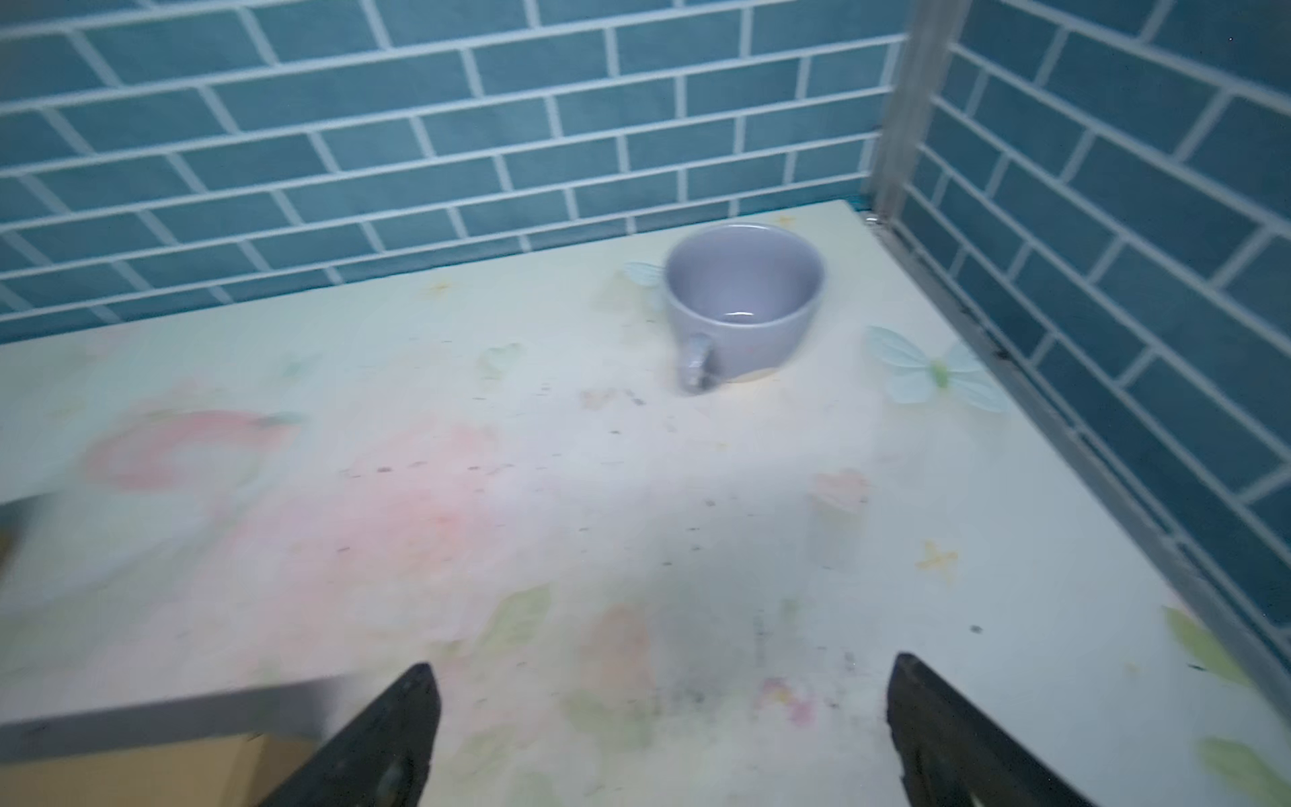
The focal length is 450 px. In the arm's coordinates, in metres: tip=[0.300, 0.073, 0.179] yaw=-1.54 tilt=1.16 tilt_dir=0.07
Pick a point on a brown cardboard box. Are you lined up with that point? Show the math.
Brown cardboard box: at (226, 771)
Spot straight below the gripper: (683, 767)
Error right in the picture ~ -0.206 m
Error up in the picture ~ -0.002 m
Picture right, in the arm's axes = (cos(yaw), sin(yaw)) = (cos(-1.54), sin(-1.54)) = (0.031, -1.000)
Picture up, in the arm's axes = (-sin(yaw), cos(yaw)) = (1.000, 0.031)
Move = error right * picture right + error up * picture up = -0.206 * (0.031, -1.000) + (-0.002) * (1.000, 0.031) = (-0.008, 0.206) m
New position = tip + move = (0.300, 0.073) + (-0.008, 0.206) = (0.292, 0.279) m
Distance to move = sqrt((-0.008)**2 + 0.206**2) = 0.206 m
Lined up (within 0.02 m)? 0.206 >= 0.02, so no
